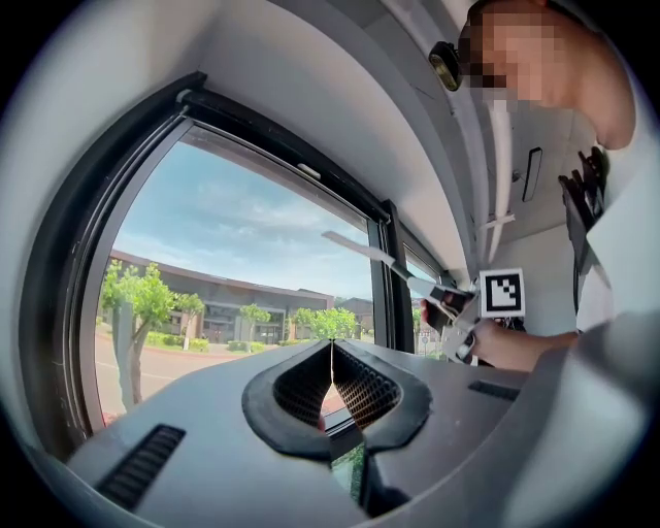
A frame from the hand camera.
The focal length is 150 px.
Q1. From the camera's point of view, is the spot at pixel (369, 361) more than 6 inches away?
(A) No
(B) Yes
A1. A

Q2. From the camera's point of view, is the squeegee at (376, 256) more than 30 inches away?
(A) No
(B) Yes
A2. A

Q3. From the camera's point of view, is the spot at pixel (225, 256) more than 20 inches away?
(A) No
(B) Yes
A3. A

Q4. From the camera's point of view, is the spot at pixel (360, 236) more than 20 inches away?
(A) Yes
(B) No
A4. A

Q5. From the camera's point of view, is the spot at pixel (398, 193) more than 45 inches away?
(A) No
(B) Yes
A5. A

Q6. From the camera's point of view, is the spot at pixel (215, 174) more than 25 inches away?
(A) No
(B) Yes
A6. A

